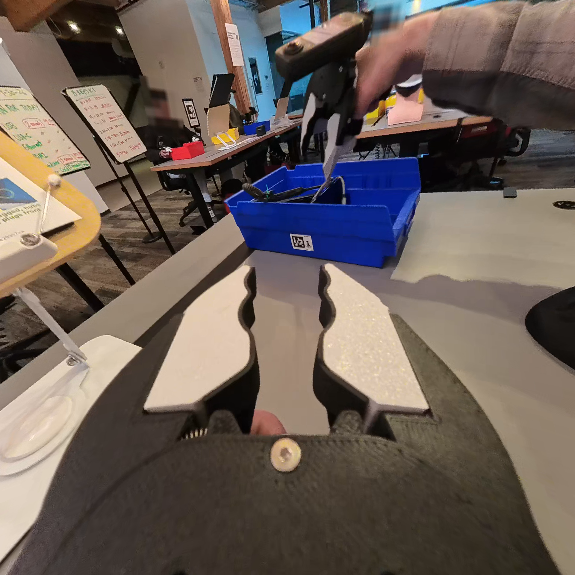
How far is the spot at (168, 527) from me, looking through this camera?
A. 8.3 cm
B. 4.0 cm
B.
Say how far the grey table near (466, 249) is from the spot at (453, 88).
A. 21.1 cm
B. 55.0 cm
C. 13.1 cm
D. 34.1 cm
A.
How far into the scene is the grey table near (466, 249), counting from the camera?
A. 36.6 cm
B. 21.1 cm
A.
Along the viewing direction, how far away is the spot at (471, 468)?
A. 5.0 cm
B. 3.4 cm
A.
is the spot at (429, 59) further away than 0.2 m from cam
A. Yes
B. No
A.
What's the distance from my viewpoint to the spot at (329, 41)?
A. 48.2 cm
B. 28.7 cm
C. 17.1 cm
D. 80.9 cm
B.
